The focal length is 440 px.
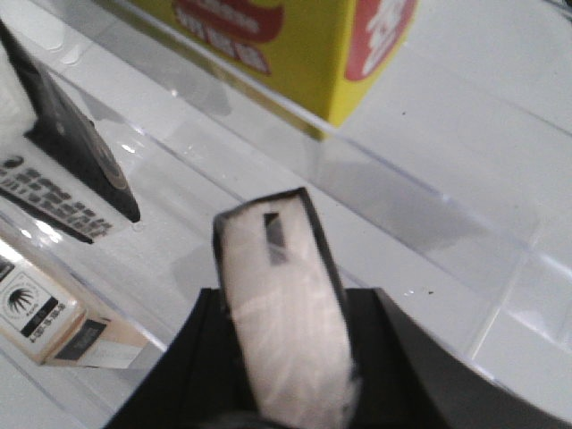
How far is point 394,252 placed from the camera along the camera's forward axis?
9.88 inches

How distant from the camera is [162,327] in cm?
23.3

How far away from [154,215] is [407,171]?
0.154 metres

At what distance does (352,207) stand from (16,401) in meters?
0.203

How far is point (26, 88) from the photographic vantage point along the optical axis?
0.368 ft

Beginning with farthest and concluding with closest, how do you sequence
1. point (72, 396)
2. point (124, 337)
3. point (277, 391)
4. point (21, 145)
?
point (72, 396) > point (124, 337) > point (21, 145) > point (277, 391)

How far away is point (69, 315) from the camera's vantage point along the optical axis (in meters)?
0.151

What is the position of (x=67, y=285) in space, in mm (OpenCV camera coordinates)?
(-76, 29, 156)

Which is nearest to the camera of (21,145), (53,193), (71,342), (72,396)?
(21,145)

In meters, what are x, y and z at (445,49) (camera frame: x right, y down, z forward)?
(0.112, -0.107, 0.306)

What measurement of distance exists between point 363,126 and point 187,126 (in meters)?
0.112

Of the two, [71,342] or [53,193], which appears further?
[71,342]

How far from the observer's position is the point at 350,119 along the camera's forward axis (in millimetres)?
283

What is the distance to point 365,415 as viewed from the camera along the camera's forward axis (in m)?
0.077

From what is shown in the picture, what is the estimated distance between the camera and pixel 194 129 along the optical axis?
0.277 metres

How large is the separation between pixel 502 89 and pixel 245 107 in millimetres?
171

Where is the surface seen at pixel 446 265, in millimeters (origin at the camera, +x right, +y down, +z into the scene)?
(92, 35, 249)

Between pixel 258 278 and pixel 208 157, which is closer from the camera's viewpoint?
pixel 258 278

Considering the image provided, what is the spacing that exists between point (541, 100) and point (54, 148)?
0.964 feet

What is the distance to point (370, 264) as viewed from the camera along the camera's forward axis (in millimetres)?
248

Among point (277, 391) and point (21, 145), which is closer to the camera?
point (277, 391)

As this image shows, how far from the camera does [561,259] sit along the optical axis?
0.827 feet

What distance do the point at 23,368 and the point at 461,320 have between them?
229mm
